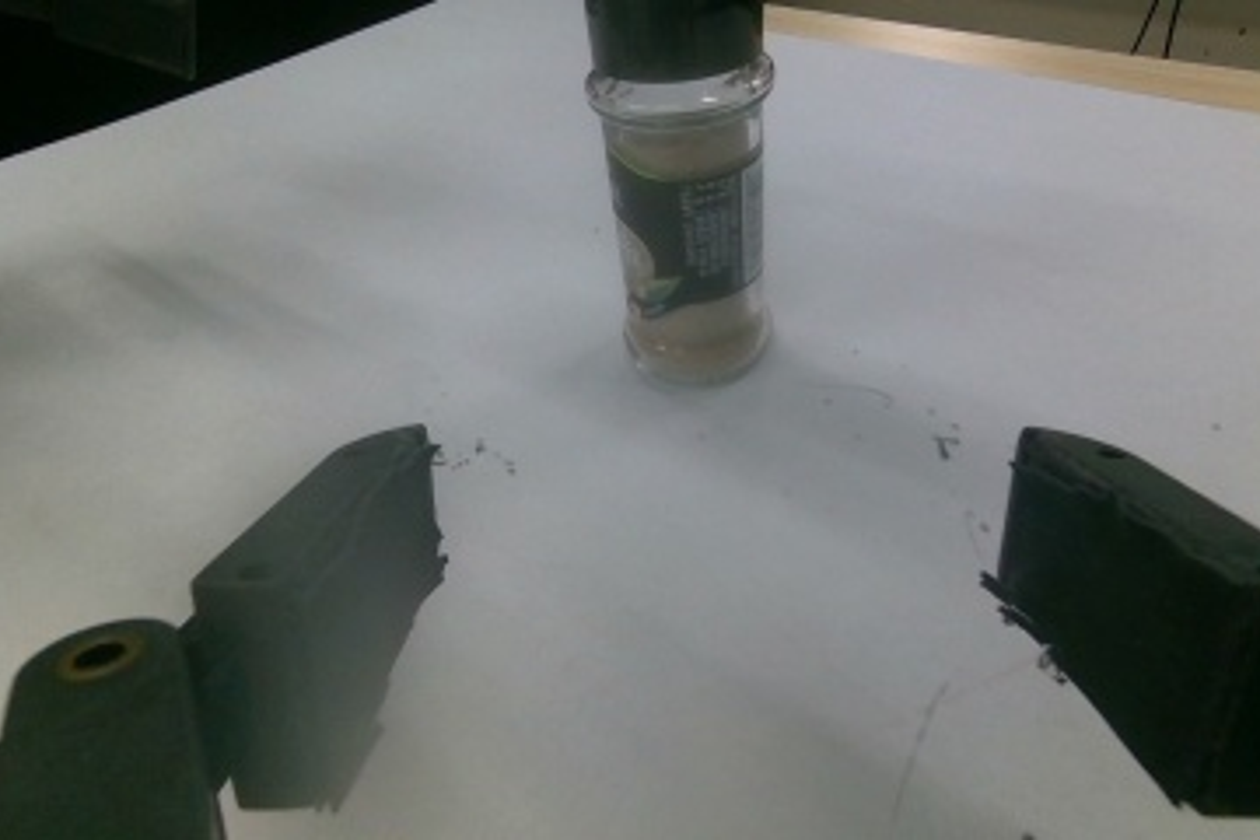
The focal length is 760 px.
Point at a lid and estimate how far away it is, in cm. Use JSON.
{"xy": [659, 40], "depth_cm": 14.9}
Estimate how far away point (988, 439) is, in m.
0.185
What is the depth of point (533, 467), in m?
0.193
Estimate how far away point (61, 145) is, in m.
0.404
